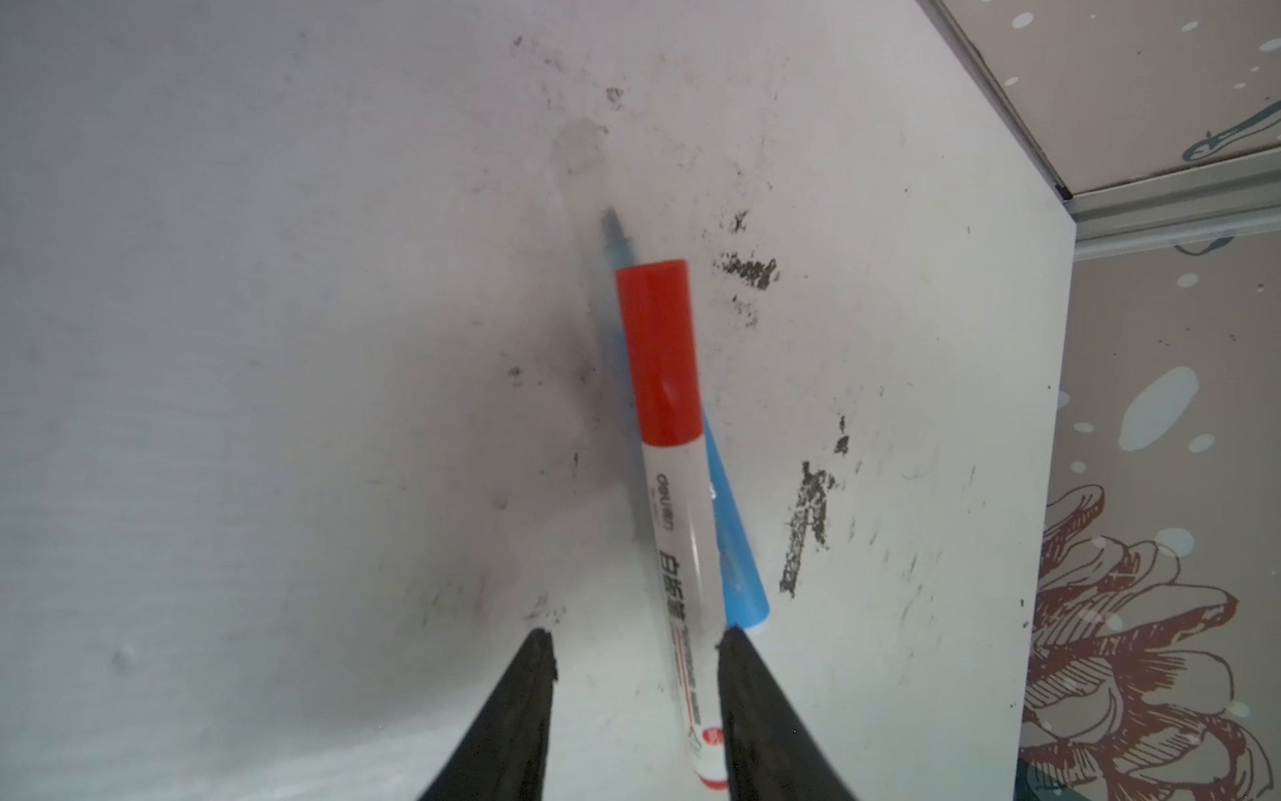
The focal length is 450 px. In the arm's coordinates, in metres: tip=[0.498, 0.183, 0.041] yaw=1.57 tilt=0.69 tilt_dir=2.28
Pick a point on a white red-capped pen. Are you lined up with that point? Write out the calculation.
White red-capped pen: pixel (676, 526)
Where the gripper would land if it went straight down: (575, 595)
Gap right in the picture ≈ 0.019 m
Gap up in the picture ≈ 0.019 m
Picture right, in the arm's axes = (cos(yaw), sin(yaw)) = (cos(1.57), sin(1.57)) = (0.001, 1.000)
Picture up, in the arm's axes = (-sin(yaw), cos(yaw)) = (-1.000, 0.001)
Move = gap right * picture right + gap up * picture up = 0.019 * (0.001, 1.000) + 0.019 * (-1.000, 0.001) = (-0.019, 0.019) m
Target = tip + move = (0.498, 0.183) + (-0.019, 0.019) = (0.479, 0.202) m
Length of the move = sqrt((-0.019)^2 + 0.019^2) = 0.027 m
Lined up (within 0.02 m)? 0.027 >= 0.02, so no
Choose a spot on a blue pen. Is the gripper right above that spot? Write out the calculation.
Blue pen: pixel (734, 548)
Where the gripper would land if it went straight down: (575, 595)
Gap right in the picture ≈ 0.046 m
Gap up in the picture ≈ 0.006 m
Picture right, in the arm's axes = (cos(yaw), sin(yaw)) = (cos(1.57), sin(1.57)) = (0.001, 1.000)
Picture up, in the arm's axes = (-sin(yaw), cos(yaw)) = (-1.000, 0.001)
Move = gap right * picture right + gap up * picture up = 0.046 * (0.001, 1.000) + 0.006 * (-1.000, 0.001) = (-0.006, 0.046) m
Target = tip + move = (0.498, 0.183) + (-0.006, 0.046) = (0.492, 0.229) m
Length of the move = sqrt((-0.006)^2 + 0.046^2) = 0.046 m
Lined up (within 0.02 m)? 0.046 >= 0.02, so no
